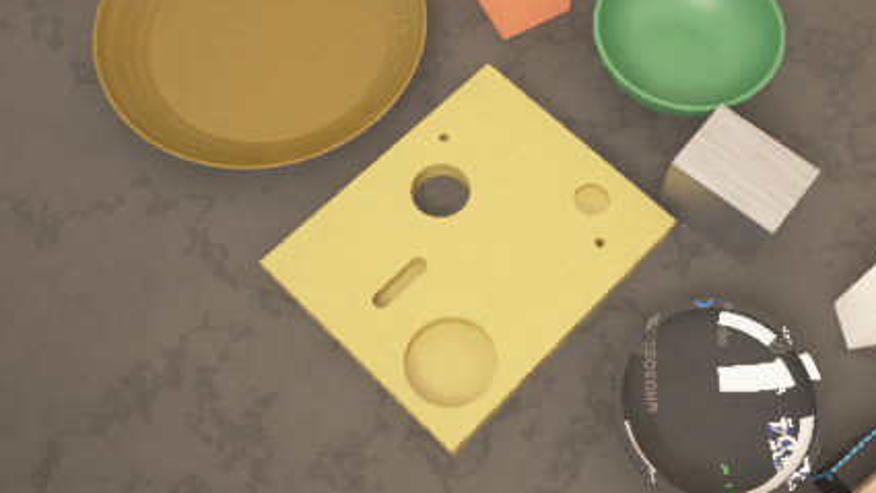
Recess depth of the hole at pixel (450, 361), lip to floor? Approximately 11 mm
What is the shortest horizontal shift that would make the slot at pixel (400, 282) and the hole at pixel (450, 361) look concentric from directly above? Approximately 54 mm
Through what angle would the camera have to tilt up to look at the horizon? Approximately 67°
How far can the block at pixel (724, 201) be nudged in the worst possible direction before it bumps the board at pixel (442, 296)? Approximately 6 mm
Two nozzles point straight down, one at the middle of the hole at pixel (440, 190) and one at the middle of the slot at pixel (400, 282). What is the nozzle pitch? Approximately 60 mm
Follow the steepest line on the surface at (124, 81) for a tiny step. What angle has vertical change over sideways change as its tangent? Approximately 35°
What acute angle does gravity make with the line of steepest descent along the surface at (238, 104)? Approximately 90°
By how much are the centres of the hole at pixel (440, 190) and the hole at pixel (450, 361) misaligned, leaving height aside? Approximately 102 mm
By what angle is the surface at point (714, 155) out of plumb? Approximately 90°
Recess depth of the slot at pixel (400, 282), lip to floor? Approximately 10 mm
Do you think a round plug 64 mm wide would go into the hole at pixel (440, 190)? No
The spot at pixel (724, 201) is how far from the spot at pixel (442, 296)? Approximately 162 mm
